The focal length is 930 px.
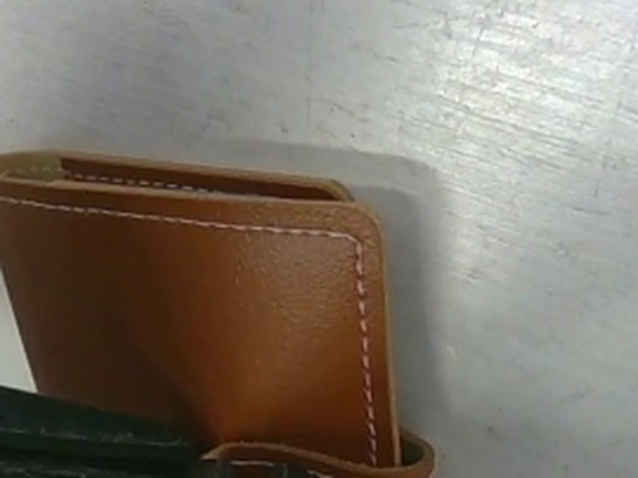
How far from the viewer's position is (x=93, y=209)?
148mm

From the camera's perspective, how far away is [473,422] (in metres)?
0.142

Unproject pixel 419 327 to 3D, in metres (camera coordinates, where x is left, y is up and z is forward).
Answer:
(-0.015, -0.014, 0.141)

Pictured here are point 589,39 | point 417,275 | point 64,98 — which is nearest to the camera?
point 589,39

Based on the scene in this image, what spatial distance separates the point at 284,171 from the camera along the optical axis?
0.469 ft

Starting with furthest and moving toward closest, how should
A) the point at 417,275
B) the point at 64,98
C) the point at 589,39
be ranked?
the point at 64,98, the point at 417,275, the point at 589,39

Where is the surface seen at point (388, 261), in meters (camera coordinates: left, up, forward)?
(-0.010, -0.004, 0.139)

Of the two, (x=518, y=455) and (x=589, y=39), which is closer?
(x=589, y=39)

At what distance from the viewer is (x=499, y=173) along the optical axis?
4.93 inches

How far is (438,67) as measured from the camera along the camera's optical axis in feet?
0.408

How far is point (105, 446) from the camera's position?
14.0cm

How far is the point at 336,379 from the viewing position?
0.139 meters

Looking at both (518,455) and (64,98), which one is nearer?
(518,455)

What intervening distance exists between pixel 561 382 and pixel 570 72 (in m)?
0.043

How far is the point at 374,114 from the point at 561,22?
2.8cm

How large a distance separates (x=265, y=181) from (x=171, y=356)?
0.033m

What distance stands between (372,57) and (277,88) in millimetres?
16

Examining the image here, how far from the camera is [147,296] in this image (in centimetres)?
14.8

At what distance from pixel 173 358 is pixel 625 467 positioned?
71 millimetres

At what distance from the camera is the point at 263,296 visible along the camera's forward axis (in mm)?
138

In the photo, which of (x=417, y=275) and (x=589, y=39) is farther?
(x=417, y=275)

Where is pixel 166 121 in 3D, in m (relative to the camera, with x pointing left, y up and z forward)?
(0.024, 0.018, 0.151)

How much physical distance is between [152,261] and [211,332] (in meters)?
0.014
